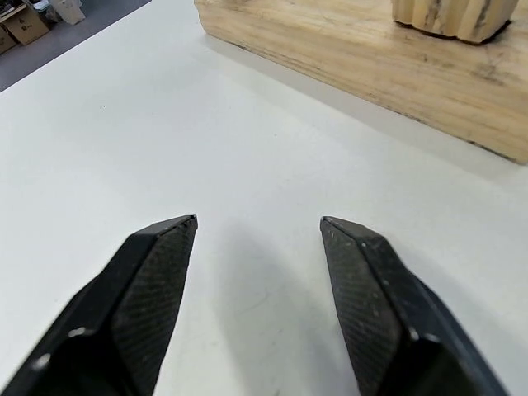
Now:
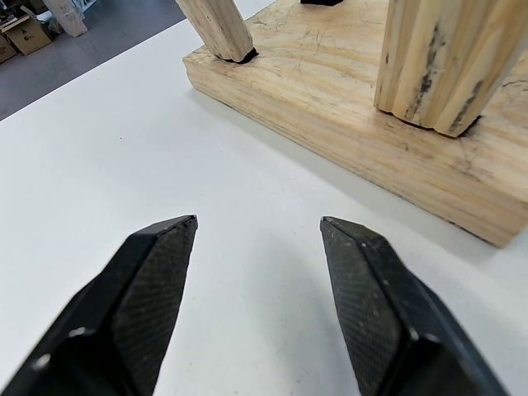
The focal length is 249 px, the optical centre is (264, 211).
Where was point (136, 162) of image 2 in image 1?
[120, 129]
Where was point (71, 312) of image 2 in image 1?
on the gripper
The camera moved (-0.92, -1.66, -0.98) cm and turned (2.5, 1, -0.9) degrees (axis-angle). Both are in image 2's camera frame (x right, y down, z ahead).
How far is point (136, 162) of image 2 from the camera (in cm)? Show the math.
Same point in image 1: (120, 129)
Lens distortion: small
Corrected for the turn = (120, 129) rotated by (-2.5, -1, 0.9) degrees = (117, 138)
Parallax in y = 138 − 162 = -24 px
Pixels from centre = 138 − 211 = -73 px
Depth = (focal length × move down − pixels from centre × move ahead) / parallax = (249 × (-1.66) − (-73) × (-0.98)) / (-24) = (-413.34 − 71.54) / (-24) = -484.88 / (-24) = 20.2 cm
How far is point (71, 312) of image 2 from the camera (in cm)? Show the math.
Same point in image 1: it moves with the camera, so can't triangulate
Depth ≈ 5.3 cm
